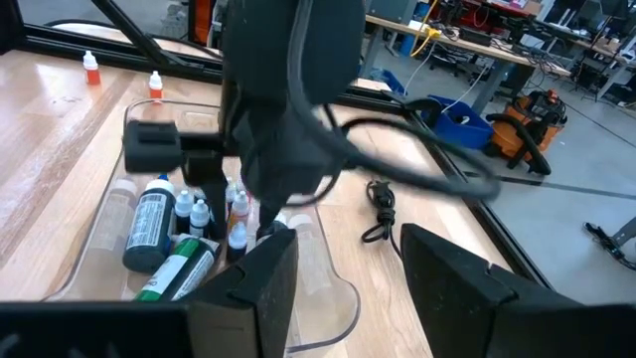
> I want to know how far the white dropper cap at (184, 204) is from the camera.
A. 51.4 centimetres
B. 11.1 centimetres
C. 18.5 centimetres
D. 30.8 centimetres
D. 30.8 centimetres
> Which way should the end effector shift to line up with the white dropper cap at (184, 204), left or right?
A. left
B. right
A. left
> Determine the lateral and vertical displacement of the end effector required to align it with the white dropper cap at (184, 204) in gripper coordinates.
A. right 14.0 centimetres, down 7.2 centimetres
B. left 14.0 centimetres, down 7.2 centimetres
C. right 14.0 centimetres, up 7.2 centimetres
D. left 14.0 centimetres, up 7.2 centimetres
B. left 14.0 centimetres, down 7.2 centimetres
